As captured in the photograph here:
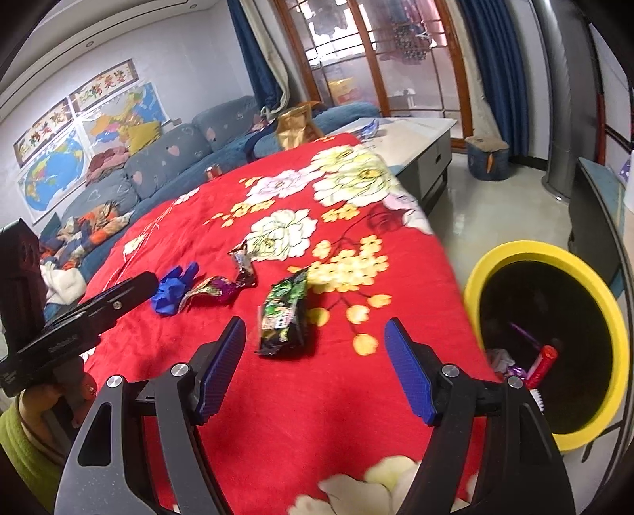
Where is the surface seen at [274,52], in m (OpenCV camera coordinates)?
(-0.432, -2.199, 1.858)

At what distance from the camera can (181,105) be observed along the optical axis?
2198 millimetres

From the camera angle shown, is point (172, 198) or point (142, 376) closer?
point (142, 376)

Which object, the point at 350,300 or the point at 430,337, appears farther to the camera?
the point at 350,300

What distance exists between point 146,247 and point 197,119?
258.9 centimetres

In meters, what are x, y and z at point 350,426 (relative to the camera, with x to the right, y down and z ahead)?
(0.021, 0.102, 0.123)

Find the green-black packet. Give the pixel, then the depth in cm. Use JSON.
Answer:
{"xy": [285, 317], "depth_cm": 19.3}

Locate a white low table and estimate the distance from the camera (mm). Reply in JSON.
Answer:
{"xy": [416, 135], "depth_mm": 959}

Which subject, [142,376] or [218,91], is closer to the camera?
[142,376]

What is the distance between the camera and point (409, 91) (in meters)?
1.718

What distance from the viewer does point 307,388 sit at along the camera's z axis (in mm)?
152

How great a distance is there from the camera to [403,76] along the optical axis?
163.4cm

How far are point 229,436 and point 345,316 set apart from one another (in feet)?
0.433

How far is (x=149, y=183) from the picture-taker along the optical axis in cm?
195.9

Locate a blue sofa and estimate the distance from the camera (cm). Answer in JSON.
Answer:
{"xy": [166, 166], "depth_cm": 204.6}

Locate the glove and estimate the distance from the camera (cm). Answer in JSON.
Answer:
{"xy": [172, 291], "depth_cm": 26.4}

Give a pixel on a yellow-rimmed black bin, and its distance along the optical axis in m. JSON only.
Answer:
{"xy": [515, 254], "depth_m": 0.233}

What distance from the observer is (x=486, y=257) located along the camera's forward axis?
0.234 meters

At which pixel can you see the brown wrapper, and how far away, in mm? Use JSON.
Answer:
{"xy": [243, 264], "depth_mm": 269}

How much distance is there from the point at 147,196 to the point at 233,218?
226.9cm

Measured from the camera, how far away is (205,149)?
7.574 feet

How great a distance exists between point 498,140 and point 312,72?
2028 millimetres

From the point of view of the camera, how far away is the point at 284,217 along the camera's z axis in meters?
0.341
